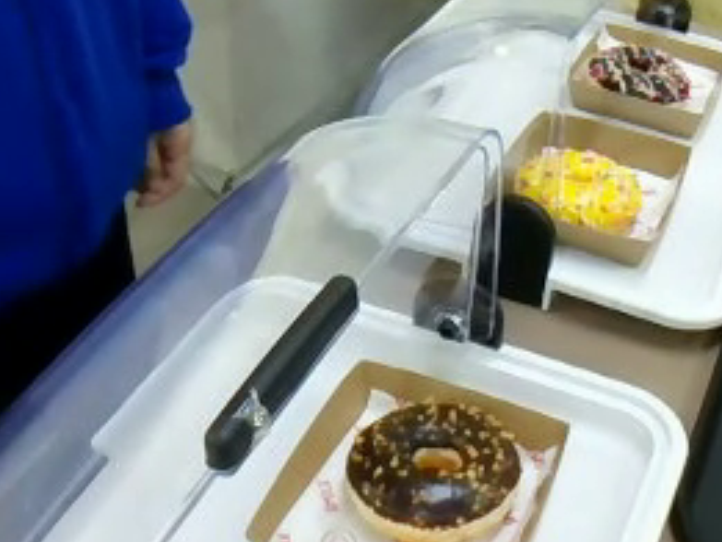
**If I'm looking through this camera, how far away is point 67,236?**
The z-distance from the camera to point 67,236 is 75.5 centimetres.

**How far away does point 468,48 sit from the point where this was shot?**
In camera coordinates, point 468,48 has a depth of 62.3 centimetres.

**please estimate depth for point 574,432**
From where the picture was taken, point 574,432 is about 57.0 centimetres away.

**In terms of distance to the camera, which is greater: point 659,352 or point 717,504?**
Of point 659,352 and point 717,504, the one farther from the camera is point 659,352.

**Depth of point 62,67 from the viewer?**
Point 62,67 appears at a camera distance of 68.1 centimetres.

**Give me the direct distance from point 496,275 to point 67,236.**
Taking depth into account, point 496,275 and point 67,236 are 34.6 centimetres apart.

